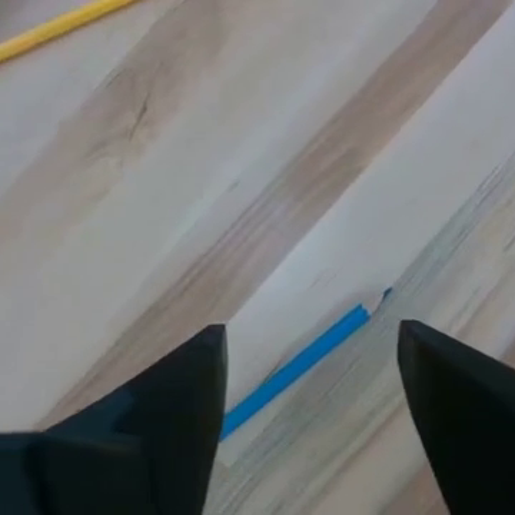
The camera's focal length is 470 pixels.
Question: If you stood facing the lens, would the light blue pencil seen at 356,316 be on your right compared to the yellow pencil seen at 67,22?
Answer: no

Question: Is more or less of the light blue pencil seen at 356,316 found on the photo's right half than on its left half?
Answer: more

